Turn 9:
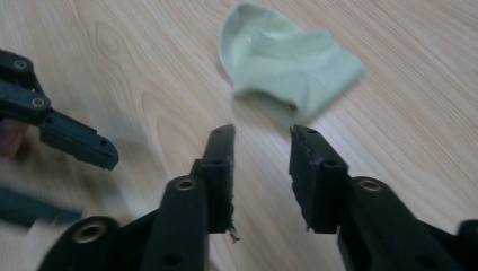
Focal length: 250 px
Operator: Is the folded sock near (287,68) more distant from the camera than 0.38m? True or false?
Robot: false
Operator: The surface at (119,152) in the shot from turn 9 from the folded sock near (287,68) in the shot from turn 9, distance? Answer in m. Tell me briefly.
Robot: It's about 0.139m.
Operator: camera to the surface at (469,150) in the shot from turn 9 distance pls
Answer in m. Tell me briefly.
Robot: The camera is 0.167m from the surface at (469,150) in the shot from turn 9.
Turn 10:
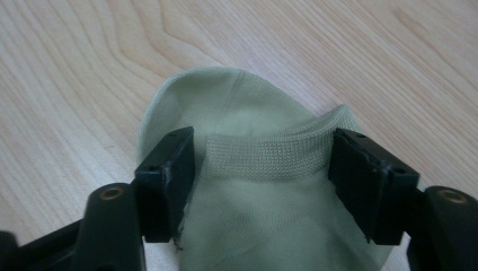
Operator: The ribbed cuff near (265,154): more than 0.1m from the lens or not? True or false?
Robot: false
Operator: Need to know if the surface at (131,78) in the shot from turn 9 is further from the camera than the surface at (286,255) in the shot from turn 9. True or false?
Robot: true
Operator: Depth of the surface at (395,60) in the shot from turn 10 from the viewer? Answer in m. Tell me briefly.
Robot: 0.129m or so.
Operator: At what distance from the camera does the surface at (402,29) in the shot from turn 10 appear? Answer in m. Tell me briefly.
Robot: 0.135m or so.
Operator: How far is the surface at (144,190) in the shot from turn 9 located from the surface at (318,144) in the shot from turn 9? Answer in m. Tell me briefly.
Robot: About 0.122m, straight-line.
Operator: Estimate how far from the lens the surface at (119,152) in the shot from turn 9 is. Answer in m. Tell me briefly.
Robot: The surface at (119,152) in the shot from turn 9 sits about 0.174m away.
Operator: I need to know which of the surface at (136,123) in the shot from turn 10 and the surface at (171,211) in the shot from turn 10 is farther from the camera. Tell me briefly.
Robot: The surface at (136,123) in the shot from turn 10 is deeper.
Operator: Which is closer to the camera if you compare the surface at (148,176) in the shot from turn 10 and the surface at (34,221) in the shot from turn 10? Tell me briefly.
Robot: Pretty sure it's the surface at (148,176) in the shot from turn 10.
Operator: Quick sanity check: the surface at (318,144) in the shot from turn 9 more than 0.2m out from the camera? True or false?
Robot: false
